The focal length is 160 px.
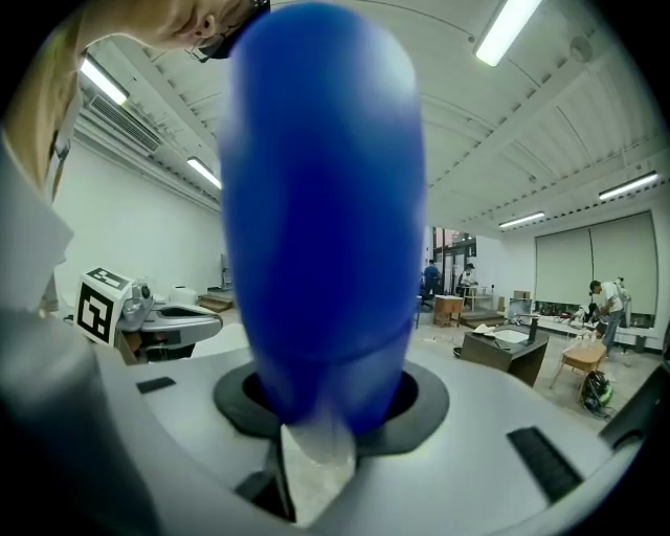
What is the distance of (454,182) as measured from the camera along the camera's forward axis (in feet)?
6.678

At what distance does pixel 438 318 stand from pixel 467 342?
3.113m

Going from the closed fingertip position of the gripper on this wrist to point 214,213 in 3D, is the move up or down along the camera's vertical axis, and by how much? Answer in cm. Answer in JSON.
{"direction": "up", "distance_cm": 150.8}

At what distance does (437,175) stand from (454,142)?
773 millimetres

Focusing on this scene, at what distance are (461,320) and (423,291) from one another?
4.466 feet

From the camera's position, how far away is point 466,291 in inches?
168.35

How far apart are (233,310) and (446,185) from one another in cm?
526.8

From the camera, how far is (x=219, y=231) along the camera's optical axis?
4.323m

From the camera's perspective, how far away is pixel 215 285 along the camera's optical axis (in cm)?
424.2

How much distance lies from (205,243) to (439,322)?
6695 mm

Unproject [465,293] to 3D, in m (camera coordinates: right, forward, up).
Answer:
(4.423, 4.257, -1.053)

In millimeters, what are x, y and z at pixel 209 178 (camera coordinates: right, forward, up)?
(-2113, 2153, 1450)

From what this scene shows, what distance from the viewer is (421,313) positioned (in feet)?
12.338

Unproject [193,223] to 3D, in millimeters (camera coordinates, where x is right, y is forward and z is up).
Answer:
(-3591, 3267, 996)

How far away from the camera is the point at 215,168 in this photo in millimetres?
2341

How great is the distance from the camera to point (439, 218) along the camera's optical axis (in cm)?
369.3

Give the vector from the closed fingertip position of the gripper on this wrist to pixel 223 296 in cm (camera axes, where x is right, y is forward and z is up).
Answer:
(-293.0, 365.3, -89.9)

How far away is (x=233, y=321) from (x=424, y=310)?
4.785m

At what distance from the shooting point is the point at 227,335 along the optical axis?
119.5 centimetres

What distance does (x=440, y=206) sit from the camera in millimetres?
3182
